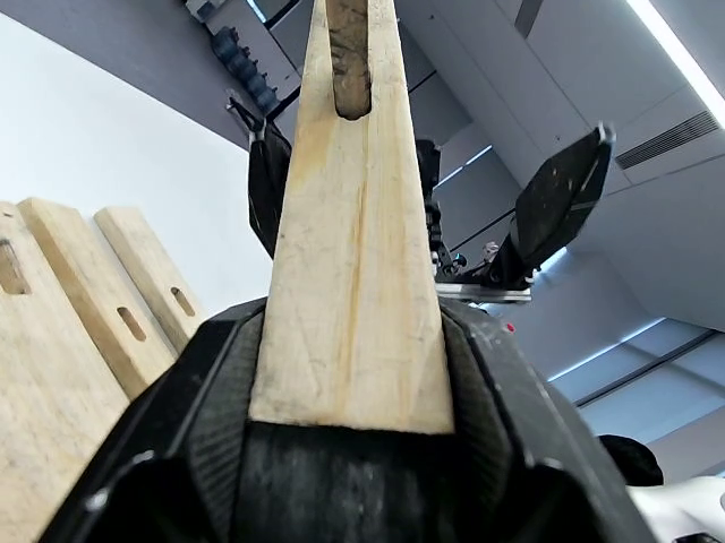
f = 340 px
**What's the depth of the spot at pixel [232, 417] in this frame? In inches, please. Just the number.**
2.5

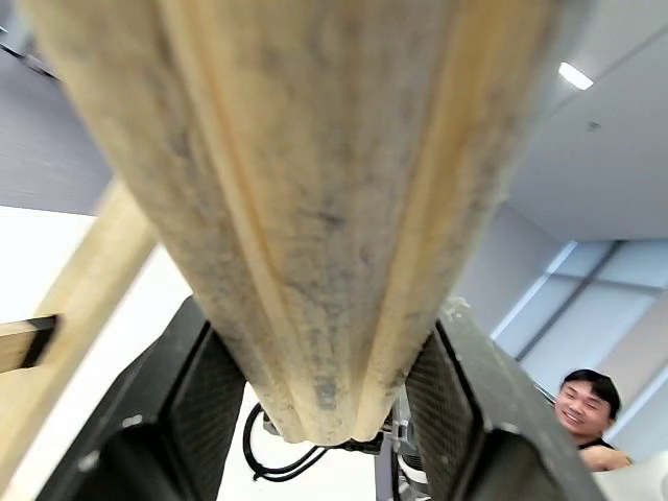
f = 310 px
**What's the depth of the spot at pixel [233, 319] in this frame? In inches, please. Just the number.**
2.3

